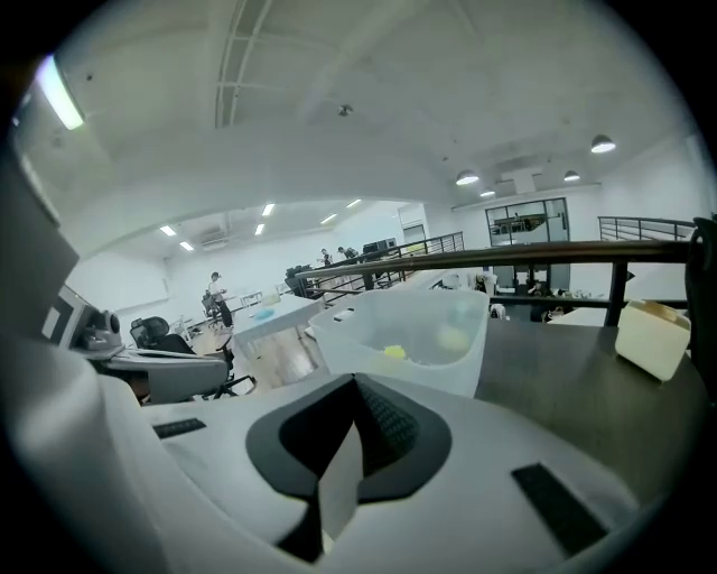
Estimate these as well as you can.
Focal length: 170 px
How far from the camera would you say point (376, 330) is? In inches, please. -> Point (376, 330) sits about 21.8 in away.
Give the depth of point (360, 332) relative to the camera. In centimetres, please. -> Approximately 51.7 cm.
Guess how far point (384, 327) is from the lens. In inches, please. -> That's 21.5 in.
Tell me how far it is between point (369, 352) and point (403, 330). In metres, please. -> I'd say 0.307 m.
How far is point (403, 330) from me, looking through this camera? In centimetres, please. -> That's 50.1 cm.
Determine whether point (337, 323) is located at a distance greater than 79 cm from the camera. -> no
